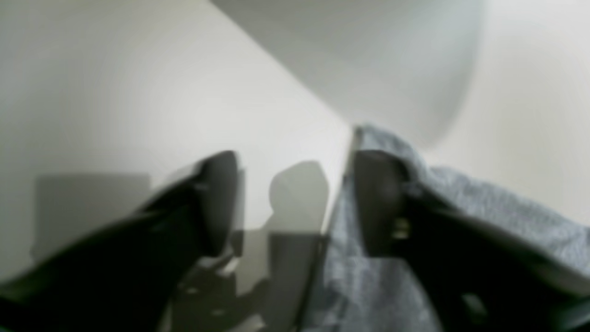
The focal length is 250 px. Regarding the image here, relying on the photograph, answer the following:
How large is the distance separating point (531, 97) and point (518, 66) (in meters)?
0.03

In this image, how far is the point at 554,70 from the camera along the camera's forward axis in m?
0.20

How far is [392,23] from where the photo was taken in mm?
172

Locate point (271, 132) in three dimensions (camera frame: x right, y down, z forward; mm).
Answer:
(-17, -22, 153)

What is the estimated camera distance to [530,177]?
0.610 feet

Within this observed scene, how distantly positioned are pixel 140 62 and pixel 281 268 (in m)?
0.14

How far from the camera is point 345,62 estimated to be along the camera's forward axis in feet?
0.54

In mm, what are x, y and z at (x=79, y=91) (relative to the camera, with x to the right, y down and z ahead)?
(-121, -42, 135)

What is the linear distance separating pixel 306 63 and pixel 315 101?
0.03 m

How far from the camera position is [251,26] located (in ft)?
0.51

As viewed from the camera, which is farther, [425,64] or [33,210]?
[425,64]

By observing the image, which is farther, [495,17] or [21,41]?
[495,17]

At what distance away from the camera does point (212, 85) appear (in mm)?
148

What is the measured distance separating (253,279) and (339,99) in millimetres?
122

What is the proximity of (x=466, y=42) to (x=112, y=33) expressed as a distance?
23.3cm

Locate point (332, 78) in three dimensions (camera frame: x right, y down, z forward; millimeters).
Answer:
(21, -59, 162)

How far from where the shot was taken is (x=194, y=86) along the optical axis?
5.77 inches

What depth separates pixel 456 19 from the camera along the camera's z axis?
182 millimetres

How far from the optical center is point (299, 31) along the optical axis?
16.0 cm

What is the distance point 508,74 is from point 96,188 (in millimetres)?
286
